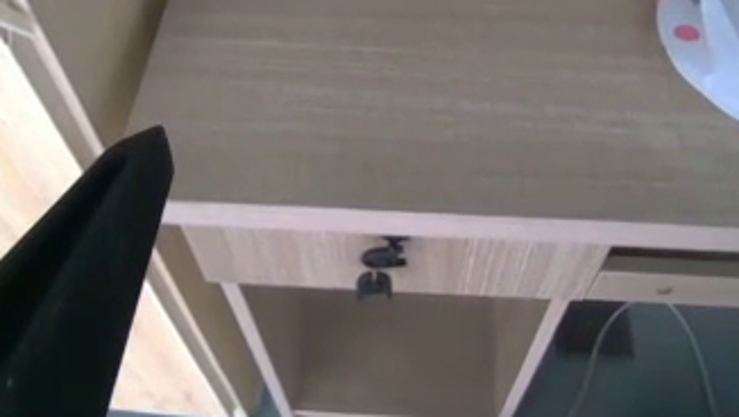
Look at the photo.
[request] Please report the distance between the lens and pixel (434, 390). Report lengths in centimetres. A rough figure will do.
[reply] 100 centimetres
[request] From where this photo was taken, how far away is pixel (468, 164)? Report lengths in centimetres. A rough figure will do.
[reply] 46 centimetres
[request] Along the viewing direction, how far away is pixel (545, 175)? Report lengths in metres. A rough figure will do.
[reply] 0.45 metres
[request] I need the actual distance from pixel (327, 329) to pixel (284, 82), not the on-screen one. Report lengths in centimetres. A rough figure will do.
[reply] 60 centimetres
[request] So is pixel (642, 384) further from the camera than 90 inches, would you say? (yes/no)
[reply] no
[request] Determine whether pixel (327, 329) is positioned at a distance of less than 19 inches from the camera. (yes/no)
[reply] no
